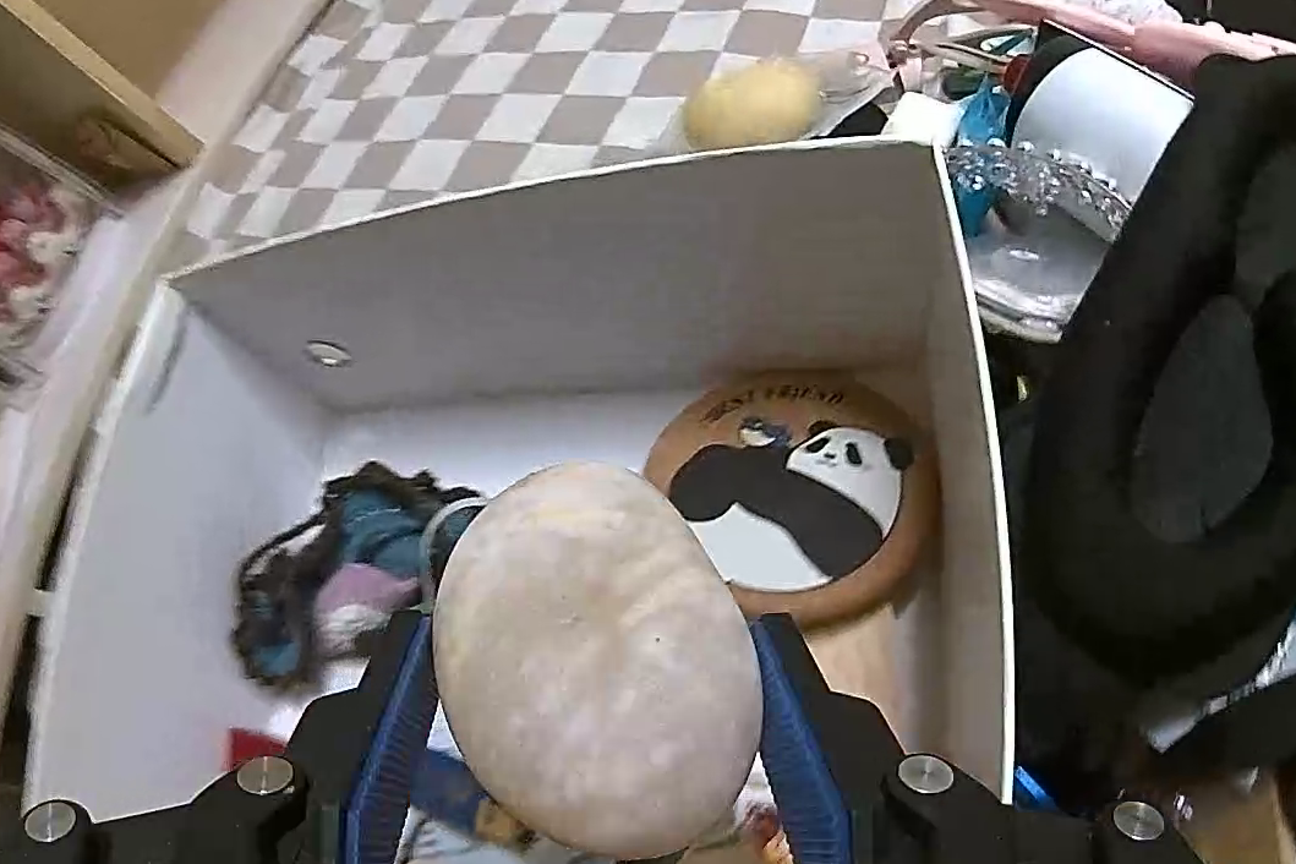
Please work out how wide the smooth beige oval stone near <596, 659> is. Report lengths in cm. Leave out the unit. 4.6
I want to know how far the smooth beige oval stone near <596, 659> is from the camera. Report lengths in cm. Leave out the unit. 9.9
